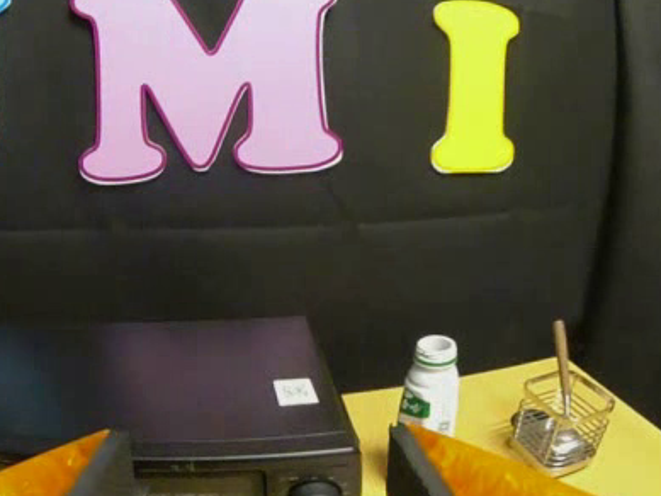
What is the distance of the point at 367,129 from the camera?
2.596ft

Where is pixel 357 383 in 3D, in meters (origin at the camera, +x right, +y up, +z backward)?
(0.049, -0.258, -0.903)

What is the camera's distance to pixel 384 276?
0.864 metres

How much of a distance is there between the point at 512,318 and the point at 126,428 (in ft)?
2.610

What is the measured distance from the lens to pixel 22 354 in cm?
42.8

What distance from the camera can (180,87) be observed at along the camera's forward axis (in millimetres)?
690

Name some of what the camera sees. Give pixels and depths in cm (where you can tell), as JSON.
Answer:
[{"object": "toaster oven", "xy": [150, 450], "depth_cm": 31.7}, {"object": "glass jar", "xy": [561, 423]}, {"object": "bottle", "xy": [430, 384], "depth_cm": 48.4}]

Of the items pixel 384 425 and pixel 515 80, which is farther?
pixel 515 80

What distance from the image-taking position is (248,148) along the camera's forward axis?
2.434 feet

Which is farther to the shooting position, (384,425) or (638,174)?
(638,174)

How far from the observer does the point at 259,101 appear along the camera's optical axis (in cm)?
72.9

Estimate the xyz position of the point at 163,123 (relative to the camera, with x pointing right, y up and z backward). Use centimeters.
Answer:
(-22.0, 18.9, -69.8)

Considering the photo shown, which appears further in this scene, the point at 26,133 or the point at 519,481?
the point at 26,133

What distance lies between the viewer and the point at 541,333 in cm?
102.1

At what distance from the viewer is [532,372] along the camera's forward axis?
29.91 inches

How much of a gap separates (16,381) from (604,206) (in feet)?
3.341

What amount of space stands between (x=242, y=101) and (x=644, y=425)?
725 millimetres

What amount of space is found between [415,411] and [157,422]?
244mm
